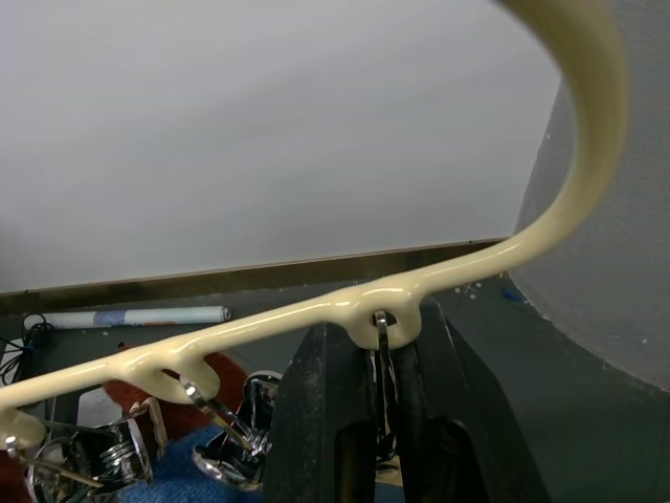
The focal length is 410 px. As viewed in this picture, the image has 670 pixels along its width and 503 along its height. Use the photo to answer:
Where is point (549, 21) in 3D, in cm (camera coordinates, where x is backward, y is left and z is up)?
(-6.8, -3.6, 3.8)

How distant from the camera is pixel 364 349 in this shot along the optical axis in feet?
0.24

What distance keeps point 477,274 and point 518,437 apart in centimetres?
2.6

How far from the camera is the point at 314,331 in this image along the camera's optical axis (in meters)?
0.08

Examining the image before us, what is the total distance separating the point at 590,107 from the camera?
73 millimetres

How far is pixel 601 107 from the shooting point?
0.07 metres

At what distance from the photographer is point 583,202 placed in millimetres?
78

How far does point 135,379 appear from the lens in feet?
0.26

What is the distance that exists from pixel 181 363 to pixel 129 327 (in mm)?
1173

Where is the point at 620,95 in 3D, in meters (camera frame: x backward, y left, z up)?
(-0.072, -0.050, 0.027)

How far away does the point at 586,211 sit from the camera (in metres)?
0.08

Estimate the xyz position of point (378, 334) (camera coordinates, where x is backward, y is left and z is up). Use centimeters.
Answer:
(-7.1, -0.7, -1.5)

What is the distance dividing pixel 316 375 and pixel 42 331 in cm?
130.5

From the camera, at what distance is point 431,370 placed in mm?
67

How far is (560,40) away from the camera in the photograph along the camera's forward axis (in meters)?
0.07
